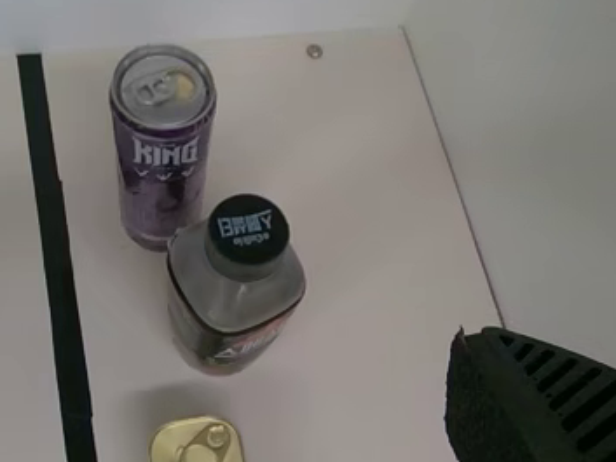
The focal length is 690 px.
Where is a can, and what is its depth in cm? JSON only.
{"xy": [163, 88], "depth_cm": 36.2}
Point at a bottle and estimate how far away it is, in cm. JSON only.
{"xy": [236, 272], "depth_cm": 32.7}
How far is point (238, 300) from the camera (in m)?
0.347
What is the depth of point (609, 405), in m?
0.087
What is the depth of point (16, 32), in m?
0.509
